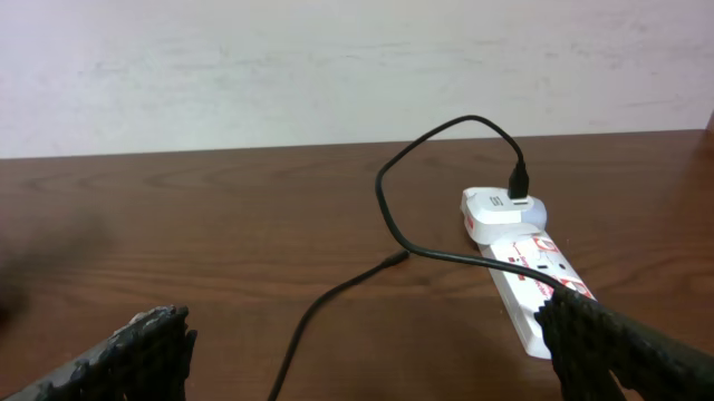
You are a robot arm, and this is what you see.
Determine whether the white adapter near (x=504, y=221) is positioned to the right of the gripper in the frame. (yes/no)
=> yes
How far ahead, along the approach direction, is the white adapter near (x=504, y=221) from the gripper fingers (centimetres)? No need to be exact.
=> 22
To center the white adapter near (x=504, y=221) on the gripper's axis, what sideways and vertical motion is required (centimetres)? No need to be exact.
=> right by 14 / down by 8
